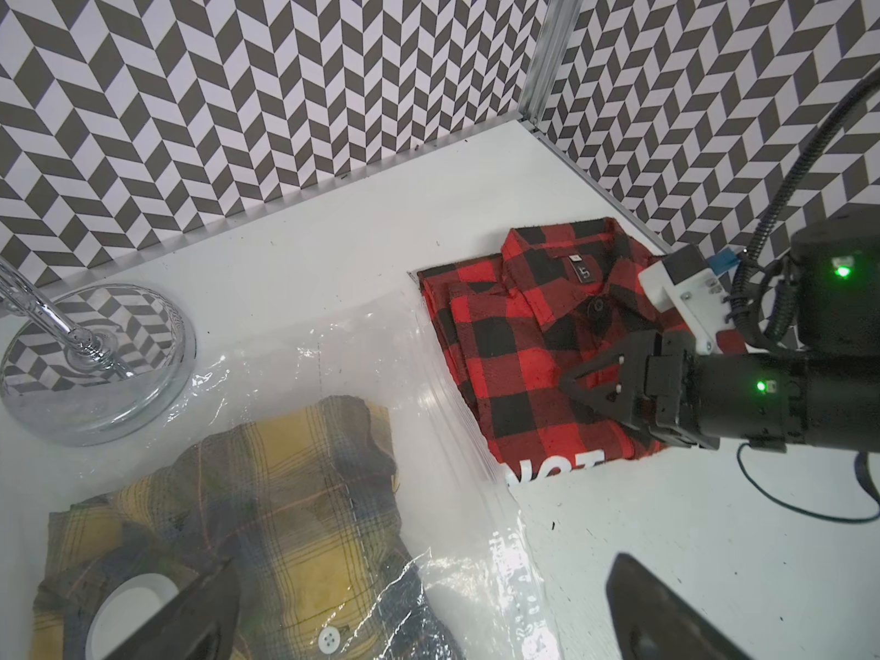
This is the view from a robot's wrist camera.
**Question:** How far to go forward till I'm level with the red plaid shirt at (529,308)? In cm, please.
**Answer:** Roughly 30.5 centimetres ahead of the tips.

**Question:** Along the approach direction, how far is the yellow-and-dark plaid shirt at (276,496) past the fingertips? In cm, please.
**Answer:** 11.1 centimetres.

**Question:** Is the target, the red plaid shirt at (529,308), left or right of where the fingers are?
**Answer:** It's right for the red plaid shirt at (529,308).

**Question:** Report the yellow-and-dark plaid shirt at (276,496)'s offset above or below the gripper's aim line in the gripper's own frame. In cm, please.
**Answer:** Move the gripper 10.4 centimetres down.

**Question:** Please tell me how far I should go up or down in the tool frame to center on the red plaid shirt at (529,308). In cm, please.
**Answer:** Move the gripper 5.8 centimetres down.

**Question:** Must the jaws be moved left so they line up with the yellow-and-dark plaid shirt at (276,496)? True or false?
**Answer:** true

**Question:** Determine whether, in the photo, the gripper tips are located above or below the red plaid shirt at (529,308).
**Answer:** In the photo, the gripper tips are below the red plaid shirt at (529,308).

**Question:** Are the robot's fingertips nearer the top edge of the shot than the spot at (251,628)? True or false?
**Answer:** True.

